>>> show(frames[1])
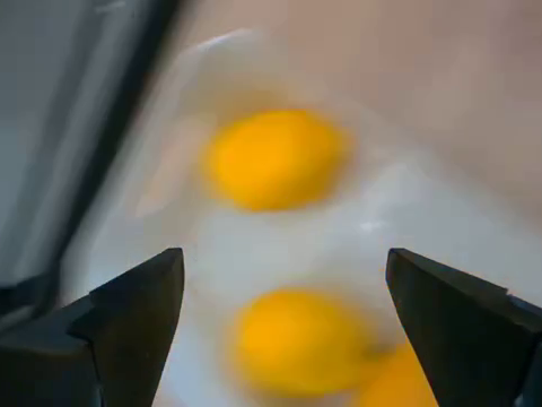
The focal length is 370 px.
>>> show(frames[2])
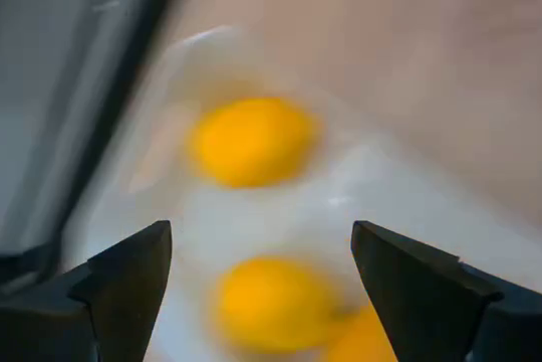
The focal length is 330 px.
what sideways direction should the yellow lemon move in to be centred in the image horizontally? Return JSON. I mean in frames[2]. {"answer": "left"}
